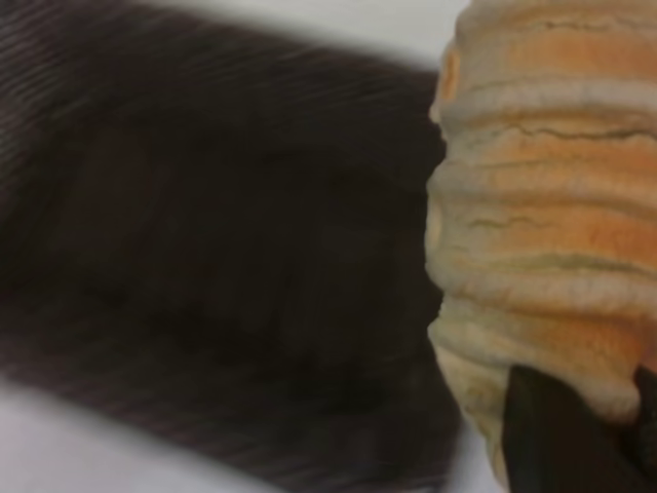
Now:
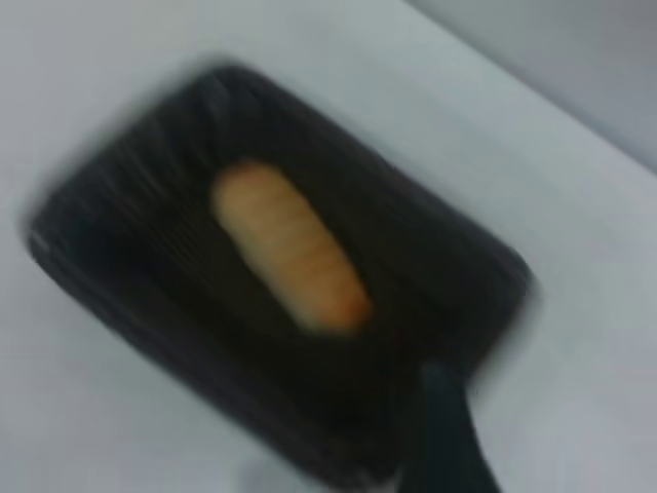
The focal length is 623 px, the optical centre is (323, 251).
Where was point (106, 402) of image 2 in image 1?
[44, 463]
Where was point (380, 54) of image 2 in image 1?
out of view
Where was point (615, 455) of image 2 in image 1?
out of view
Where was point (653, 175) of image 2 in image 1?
out of view
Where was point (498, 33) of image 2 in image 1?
out of view
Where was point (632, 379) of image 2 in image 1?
out of view
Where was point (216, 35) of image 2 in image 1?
out of view
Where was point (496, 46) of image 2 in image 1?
out of view
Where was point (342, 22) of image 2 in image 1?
out of view
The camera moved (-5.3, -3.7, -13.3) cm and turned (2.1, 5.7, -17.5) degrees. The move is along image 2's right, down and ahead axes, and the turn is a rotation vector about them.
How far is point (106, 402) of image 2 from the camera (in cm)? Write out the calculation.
Same point in image 1: (44, 463)
Lens distortion: small
Without the rotation = (44, 463) rotated by (-2.1, -5.7, 17.5) degrees = (-96, 391)
Shift in x = -96 - 106 = -202 px
Pixels from centre = -96 - 323 = -419 px
Depth = (focal length * move right - pixels from centre * move ahead) / shift = (623 * (-5.3) - (-419) * (-13.3)) / (-202) = (-3301.9 - 5572.7) / (-202) = -8874.6 / (-202) = 43.9 cm
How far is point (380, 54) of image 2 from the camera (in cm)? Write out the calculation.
Same point in image 1: out of view, so can't triangulate
Depth by eye: about 57.2 cm
